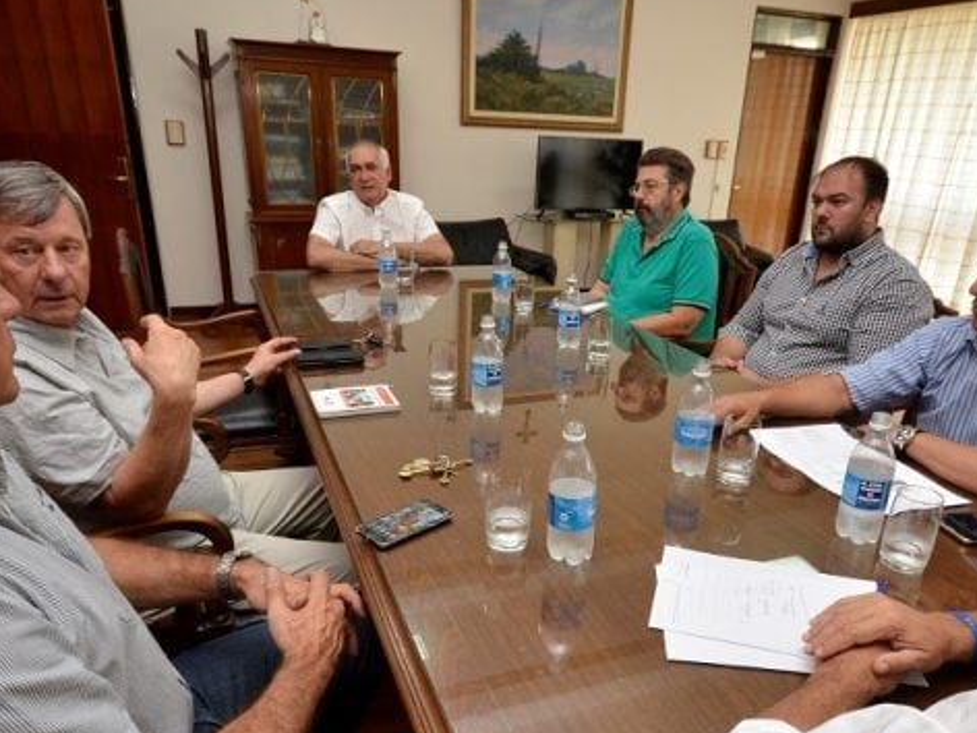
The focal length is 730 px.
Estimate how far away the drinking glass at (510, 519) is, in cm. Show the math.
Edge pixels: (508, 473), (507, 555)
Real size ≈ 12.9 cm
Apparent size = √((508 − 507)² + (555 − 473)²) = 82 px
Distance = focal length × real size / apparent size = 730 × 12.9 / 82 = 114.8 cm
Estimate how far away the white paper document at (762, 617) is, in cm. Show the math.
Edge pixels: (654, 566), (875, 589)
Real size ≈ 30.0 cm
Apparent size = √((875 − 654)² + (589 − 566)²) = 222 px
Distance = focal length × real size / apparent size = 730 × 30.0 / 222 = 98.6 cm
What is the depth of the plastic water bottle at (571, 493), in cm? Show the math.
Edge pixels: (571, 419), (571, 566)
Real size ≈ 21.7 cm
Apparent size = 566 − 419 = 147 px
Distance = focal length × real size / apparent size = 730 × 21.7 / 147 = 107.8 cm
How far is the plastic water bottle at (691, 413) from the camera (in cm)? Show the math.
Edge pixels: (701, 362), (690, 478)
Real size ≈ 22.0 cm
Apparent size = √((701 − 690)² + (478 − 362)²) = 117 px
Distance = focal length × real size / apparent size = 730 × 22.0 / 117 = 137.3 cm
